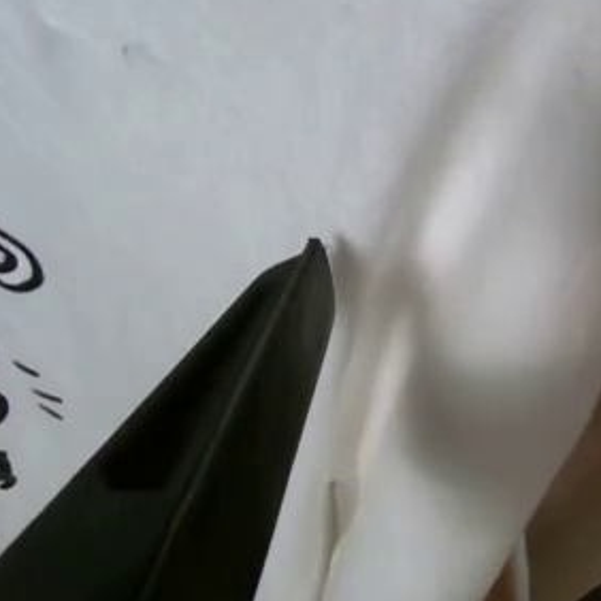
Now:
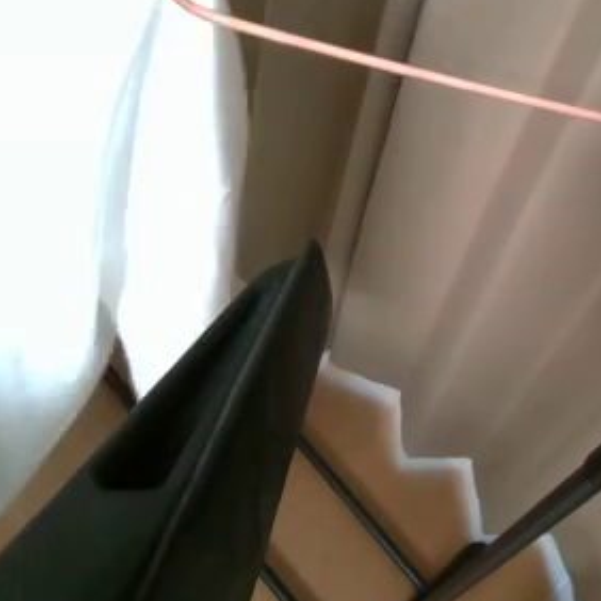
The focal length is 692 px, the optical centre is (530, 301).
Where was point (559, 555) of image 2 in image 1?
out of view
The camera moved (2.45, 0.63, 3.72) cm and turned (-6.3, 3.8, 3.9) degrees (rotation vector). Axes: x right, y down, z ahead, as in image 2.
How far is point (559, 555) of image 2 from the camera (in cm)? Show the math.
Same point in image 1: out of view, so can't triangulate
Depth by eye ≈ 115.0 cm
